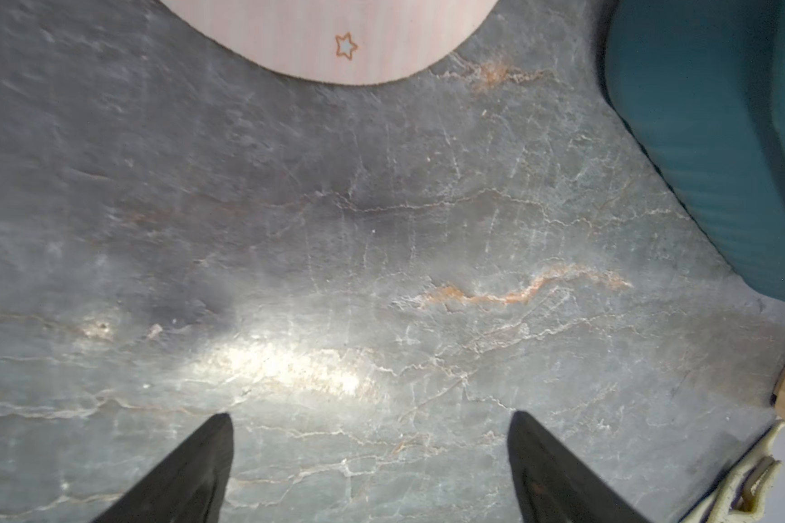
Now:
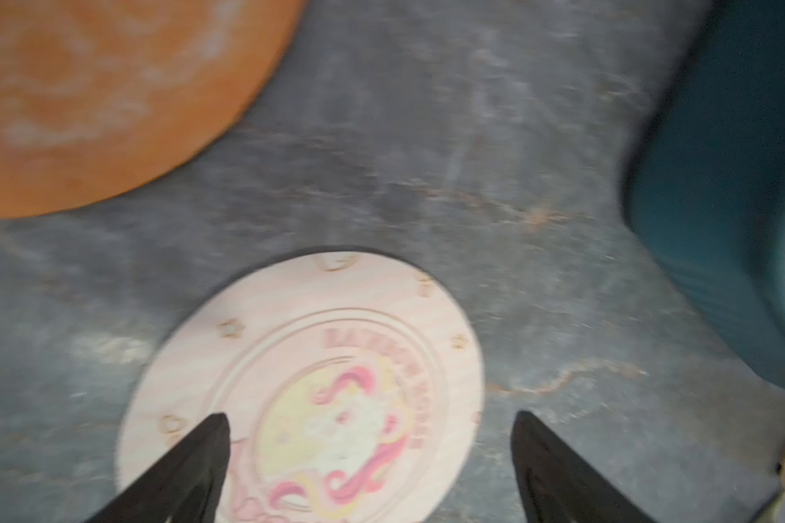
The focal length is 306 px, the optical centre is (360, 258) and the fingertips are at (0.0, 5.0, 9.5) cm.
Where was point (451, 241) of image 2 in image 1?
[382, 94]
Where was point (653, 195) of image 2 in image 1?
[634, 43]
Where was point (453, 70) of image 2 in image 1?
out of view
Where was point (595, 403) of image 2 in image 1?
[574, 318]
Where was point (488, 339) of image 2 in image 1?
[441, 231]
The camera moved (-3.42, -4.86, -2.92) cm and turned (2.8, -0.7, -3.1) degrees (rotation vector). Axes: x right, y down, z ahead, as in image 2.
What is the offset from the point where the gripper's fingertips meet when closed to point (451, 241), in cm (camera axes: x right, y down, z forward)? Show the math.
In image 1: (382, 94)
Lens distortion: small
Corrected for the turn = (382, 94) rotated by (-2.8, 0.7, 3.1) degrees = (393, 114)
Disparity in y = 114 - 241 = -127 px
Pixels from centre = 114 - 258 = -144 px
Depth = (focal length * move down - pixels from centre * move ahead) / disparity = (306 * (-4.86) - (-144) * (-2.92)) / (-127) = (-1487.16 - 420.48) / (-127) = -1907.64 / (-127) = 15.0 cm
Right of the camera = (x - centre x) * depth / focal length = (451 - 360) * 15.0 / 306 = 4.5 cm
Down from the camera = (y - centre y) * depth / focal length = (241 - 258) * 15.0 / 306 = -0.8 cm
Offset = (right, down, depth) - fingertips = (4.5, -0.8, 15.0) - (0.0, 5.0, 9.5) = (4.5, -5.8, 5.5) cm
Between the fingers? no
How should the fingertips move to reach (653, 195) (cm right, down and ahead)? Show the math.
In image 1: (634, 43)
Lens distortion: small
Corrected for the turn = (634, 43) rotated by (-2.8, 0.7, 3.1) degrees = (643, 77)
Disparity in y = 77 - 195 = -118 px
Pixels from centre = 77 - 258 = -181 px
Depth = (focal length * move down - pixels from centre * move ahead) / disparity = (306 * (-4.86) - (-181) * (-2.92)) / (-118) = (-1487.16 - 528.52) / (-118) = -2015.68 / (-118) = 17.1 cm
Right of the camera: about 16.4 cm
Down from the camera: about -3.3 cm
Offset = (right, down, depth) - fingertips = (16.4, -3.3, 17.1) - (0.0, 5.0, 9.5) = (16.4, -8.3, 7.6) cm
Between the fingers? no
